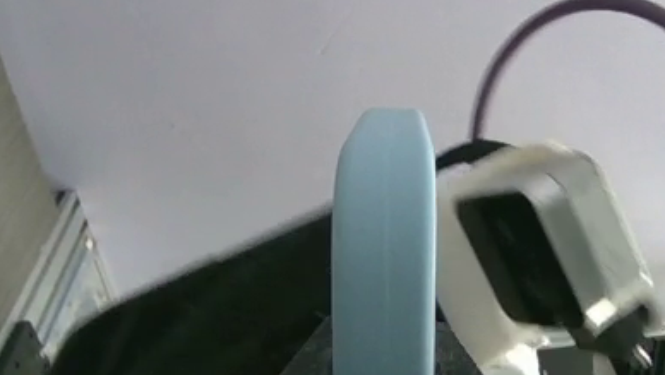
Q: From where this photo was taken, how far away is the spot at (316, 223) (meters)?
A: The depth is 0.196 meters.
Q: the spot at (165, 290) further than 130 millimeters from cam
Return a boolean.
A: true
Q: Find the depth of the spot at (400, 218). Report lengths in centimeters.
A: I'd say 9.2 centimeters.
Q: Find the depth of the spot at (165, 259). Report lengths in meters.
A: It's about 0.938 meters away.
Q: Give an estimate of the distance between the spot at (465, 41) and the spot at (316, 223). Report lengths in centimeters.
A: Roughly 64.4 centimeters.
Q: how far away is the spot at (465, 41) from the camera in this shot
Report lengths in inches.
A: It's roughly 31.5 inches from the lens.
